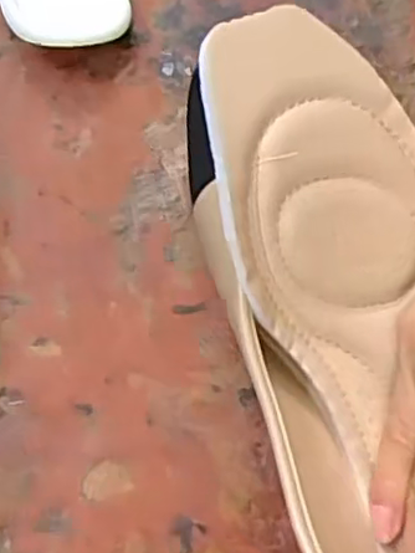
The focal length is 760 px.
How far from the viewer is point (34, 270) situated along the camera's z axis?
0.294m

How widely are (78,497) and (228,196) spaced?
0.391 ft

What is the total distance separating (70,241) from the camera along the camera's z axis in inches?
11.69

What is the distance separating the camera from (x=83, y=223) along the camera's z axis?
0.299 meters

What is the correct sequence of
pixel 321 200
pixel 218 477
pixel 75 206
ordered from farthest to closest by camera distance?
1. pixel 75 206
2. pixel 218 477
3. pixel 321 200

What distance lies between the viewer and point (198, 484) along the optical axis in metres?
0.270

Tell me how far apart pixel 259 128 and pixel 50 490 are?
14.4 cm

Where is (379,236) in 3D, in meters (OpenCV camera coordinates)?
(0.056, -0.013, 0.248)

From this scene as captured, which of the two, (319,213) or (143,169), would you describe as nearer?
(319,213)

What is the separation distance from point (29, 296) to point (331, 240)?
0.389ft

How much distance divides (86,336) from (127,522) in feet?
0.223

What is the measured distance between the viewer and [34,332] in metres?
0.287

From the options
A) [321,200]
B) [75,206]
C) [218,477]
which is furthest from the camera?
[75,206]

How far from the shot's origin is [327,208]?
24.1 centimetres

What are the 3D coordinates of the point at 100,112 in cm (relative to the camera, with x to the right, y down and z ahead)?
(-4.4, -6.7, 31.2)

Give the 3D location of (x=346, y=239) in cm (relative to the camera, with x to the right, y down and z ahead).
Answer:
(4.5, -1.2, 24.6)

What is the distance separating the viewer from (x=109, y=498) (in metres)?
0.268

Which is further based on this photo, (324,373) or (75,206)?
(75,206)

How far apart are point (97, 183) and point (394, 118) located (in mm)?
121

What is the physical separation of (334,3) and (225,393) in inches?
7.03

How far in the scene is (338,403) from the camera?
25.7 cm

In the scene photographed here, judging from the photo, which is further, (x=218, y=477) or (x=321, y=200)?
(x=218, y=477)

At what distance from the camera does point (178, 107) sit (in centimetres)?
31.7
